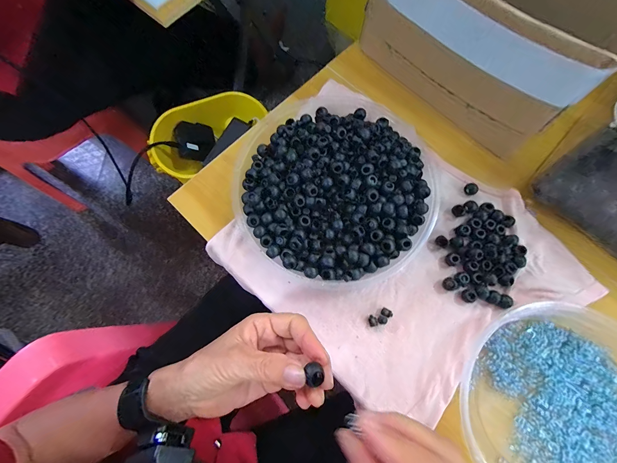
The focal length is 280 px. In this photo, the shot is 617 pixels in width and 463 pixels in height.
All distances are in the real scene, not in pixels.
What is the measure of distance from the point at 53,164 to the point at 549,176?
50.24 inches

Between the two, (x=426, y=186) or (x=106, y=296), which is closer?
(x=426, y=186)

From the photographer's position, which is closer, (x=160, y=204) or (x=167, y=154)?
(x=167, y=154)

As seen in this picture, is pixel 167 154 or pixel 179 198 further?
pixel 167 154

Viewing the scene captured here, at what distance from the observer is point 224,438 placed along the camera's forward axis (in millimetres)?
365

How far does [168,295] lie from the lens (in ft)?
2.734

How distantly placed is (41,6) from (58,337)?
0.502 metres

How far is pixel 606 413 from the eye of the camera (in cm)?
27.6

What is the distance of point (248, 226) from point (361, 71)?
31.5 cm

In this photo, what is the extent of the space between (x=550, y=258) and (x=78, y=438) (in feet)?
1.747

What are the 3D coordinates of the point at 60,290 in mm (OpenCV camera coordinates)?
(-733, 175, 816)

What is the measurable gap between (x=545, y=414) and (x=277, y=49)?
1201mm

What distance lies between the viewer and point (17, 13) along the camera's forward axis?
1.368ft

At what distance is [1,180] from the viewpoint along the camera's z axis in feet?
2.862

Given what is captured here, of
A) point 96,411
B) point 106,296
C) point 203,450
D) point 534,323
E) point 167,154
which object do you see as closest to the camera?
point 96,411

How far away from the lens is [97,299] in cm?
81.4

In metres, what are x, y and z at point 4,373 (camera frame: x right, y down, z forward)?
(-0.353, 0.165, 0.320)

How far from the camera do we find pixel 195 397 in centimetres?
22.3

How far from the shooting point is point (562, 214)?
1.077 feet

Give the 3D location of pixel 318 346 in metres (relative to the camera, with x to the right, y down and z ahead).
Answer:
(0.008, 0.084, 0.202)

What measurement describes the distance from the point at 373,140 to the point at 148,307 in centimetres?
81.2

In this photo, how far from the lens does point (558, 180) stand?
32.2 cm

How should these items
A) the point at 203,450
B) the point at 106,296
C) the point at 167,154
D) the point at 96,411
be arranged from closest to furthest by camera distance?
the point at 96,411, the point at 203,450, the point at 167,154, the point at 106,296
